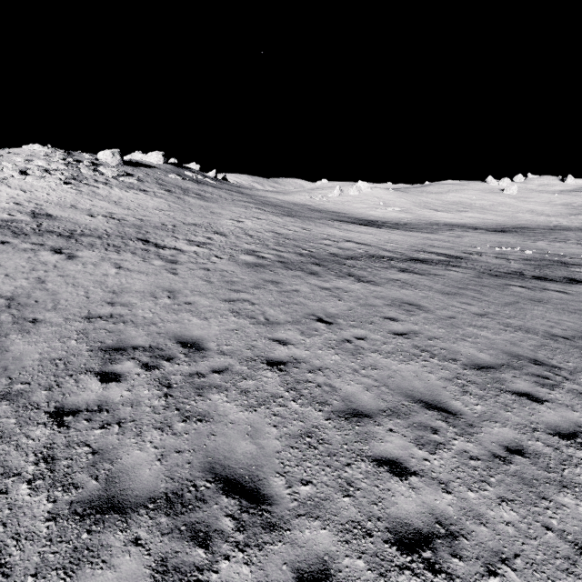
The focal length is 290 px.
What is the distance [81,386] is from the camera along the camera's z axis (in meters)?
5.83

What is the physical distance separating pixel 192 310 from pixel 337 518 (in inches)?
285

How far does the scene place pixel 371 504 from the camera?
159 inches

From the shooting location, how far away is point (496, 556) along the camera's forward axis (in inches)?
140

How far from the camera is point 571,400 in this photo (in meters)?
6.42

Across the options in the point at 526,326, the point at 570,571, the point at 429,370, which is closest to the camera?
the point at 570,571

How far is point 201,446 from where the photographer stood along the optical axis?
473cm

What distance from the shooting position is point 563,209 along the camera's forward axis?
221 ft

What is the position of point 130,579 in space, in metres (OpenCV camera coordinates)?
(-1.72, 3.10, 3.12)

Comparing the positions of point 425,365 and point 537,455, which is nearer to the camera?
point 537,455

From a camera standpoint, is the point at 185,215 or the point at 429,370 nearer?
the point at 429,370

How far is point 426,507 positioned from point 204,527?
117 inches

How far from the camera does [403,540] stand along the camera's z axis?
3641mm

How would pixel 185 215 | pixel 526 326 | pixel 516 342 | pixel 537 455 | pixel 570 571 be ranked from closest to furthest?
pixel 570 571 → pixel 537 455 → pixel 516 342 → pixel 526 326 → pixel 185 215

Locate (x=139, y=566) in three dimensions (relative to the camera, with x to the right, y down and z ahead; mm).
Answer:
(-1683, 3057, 3234)

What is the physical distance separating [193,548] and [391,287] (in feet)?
37.8

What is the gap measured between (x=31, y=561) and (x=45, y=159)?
44.8 m

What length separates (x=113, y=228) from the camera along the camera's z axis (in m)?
19.8

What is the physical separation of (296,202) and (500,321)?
51355 millimetres

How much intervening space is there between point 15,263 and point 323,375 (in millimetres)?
14076

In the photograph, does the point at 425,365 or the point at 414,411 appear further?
the point at 425,365

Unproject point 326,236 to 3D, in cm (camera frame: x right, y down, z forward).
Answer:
(287, -443, 2384)

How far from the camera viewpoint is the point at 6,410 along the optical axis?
5145 millimetres
